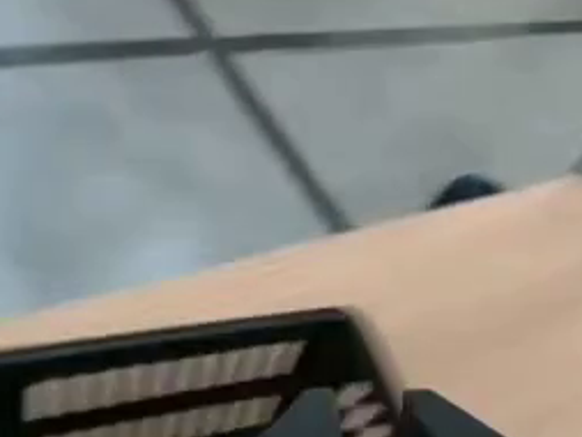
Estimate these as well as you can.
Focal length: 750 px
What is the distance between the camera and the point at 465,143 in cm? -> 233 centimeters
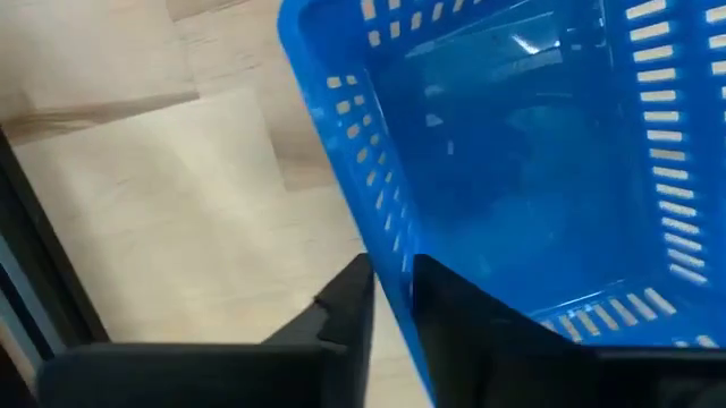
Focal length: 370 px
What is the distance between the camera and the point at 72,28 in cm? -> 14 centimeters
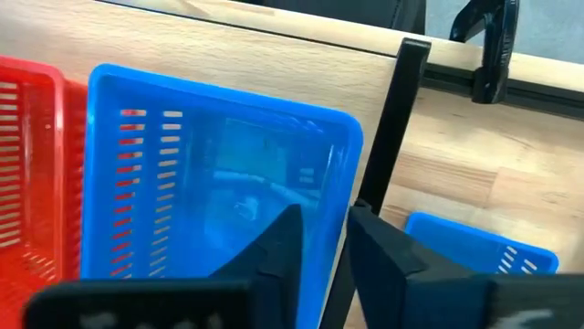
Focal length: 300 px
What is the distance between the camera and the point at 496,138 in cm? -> 27 centimeters
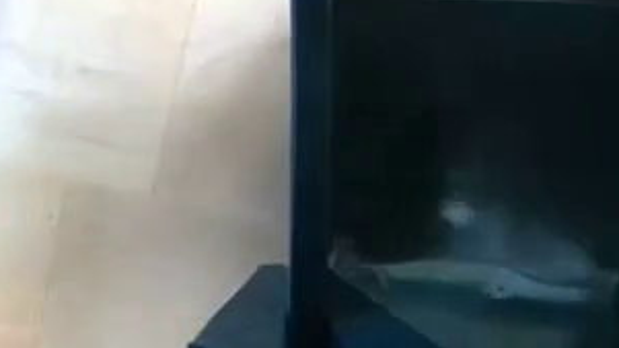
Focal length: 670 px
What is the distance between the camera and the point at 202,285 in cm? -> 14 centimeters
